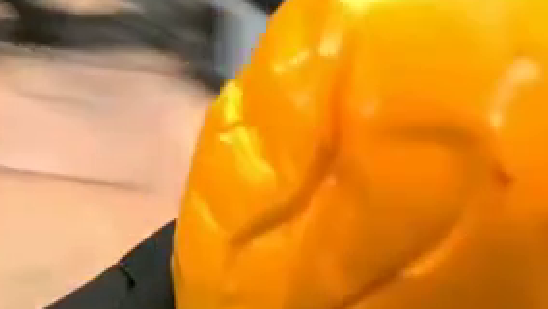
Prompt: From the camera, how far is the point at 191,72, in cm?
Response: 65.9 cm.

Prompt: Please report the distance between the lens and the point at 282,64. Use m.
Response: 0.067 m.

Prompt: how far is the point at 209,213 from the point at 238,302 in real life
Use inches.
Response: 0.4 in.

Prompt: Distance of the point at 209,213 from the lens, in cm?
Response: 6.8 cm.

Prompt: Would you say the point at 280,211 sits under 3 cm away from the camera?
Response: No.

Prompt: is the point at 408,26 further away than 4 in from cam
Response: No.

